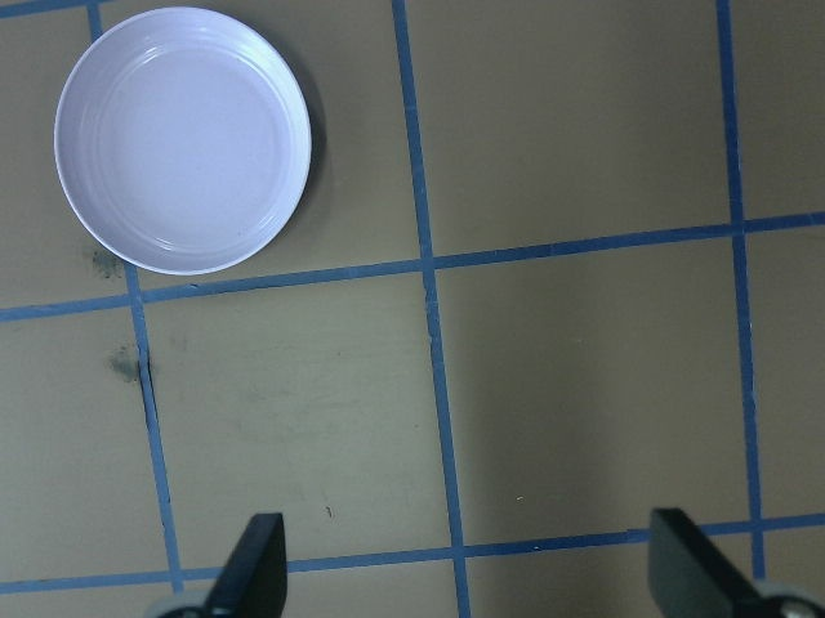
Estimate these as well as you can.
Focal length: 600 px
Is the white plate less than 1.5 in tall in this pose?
yes

